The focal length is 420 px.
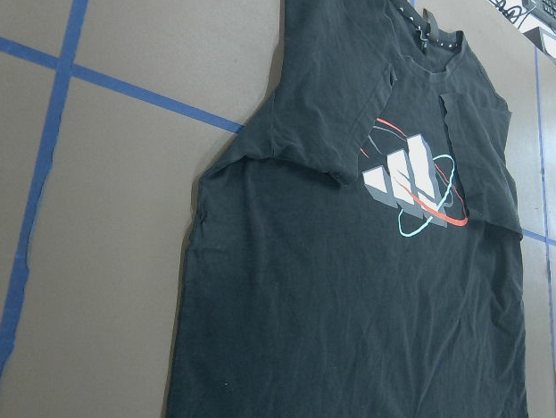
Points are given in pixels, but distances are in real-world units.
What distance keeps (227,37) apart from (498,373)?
22.18 inches

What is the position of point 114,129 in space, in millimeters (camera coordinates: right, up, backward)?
(-123, 60, -312)

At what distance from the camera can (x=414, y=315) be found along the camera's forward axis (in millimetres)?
484

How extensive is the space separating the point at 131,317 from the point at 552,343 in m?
0.716

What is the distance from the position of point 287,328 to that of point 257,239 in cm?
8.5

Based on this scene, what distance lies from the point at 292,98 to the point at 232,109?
67 mm

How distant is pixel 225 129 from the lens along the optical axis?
0.373 meters

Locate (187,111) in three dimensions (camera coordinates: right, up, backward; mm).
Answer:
(-76, 83, -352)

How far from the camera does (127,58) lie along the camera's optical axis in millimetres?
326

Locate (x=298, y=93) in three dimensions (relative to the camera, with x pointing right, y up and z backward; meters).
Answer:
(0.021, 0.116, -0.418)

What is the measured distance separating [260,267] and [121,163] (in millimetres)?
145

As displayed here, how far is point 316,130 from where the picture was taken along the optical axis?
1.383 ft

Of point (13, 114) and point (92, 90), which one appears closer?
point (13, 114)

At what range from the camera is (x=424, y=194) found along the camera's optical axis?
1.748 ft

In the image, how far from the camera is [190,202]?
342 mm

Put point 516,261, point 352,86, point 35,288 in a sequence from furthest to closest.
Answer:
point 516,261, point 352,86, point 35,288

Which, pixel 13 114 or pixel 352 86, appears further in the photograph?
pixel 352 86

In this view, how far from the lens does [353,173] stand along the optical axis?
0.436 meters

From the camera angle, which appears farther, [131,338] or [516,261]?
[516,261]

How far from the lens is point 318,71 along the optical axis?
0.443m

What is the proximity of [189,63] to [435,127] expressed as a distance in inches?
14.19

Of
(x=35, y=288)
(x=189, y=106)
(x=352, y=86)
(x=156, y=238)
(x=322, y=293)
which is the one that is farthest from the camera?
(x=352, y=86)

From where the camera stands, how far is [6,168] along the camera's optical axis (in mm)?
267
